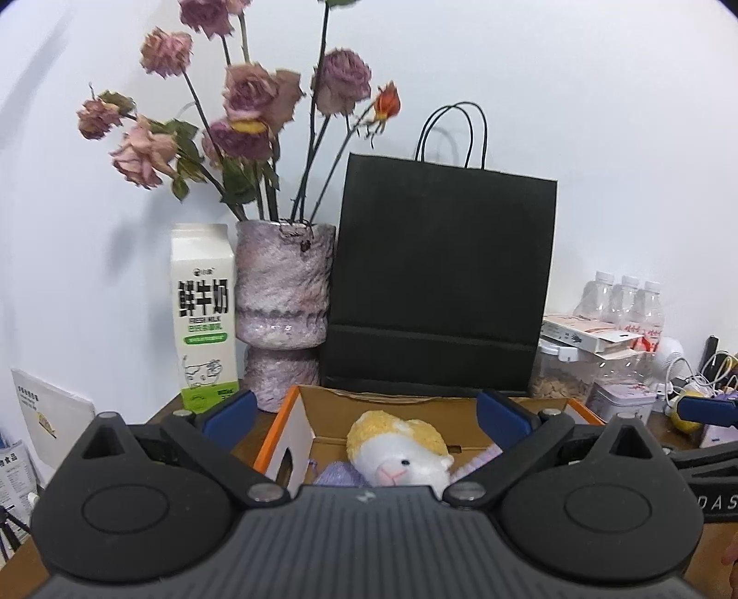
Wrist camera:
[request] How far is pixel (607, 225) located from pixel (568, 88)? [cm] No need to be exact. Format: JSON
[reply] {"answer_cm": 24}
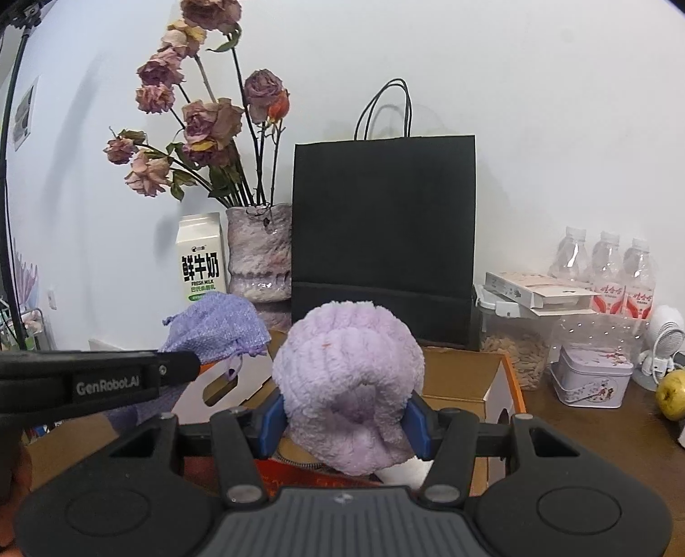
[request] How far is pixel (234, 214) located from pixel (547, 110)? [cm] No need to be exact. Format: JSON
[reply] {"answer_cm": 51}
